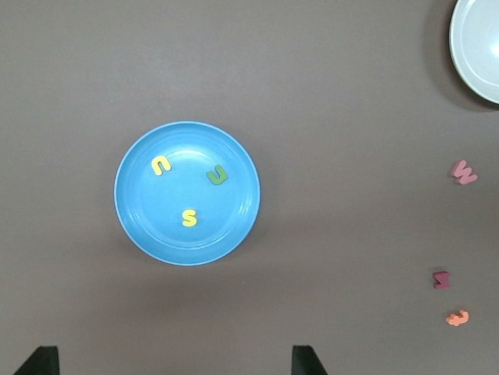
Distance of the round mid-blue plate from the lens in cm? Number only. 55.1
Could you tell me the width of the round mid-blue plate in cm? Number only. 19.7
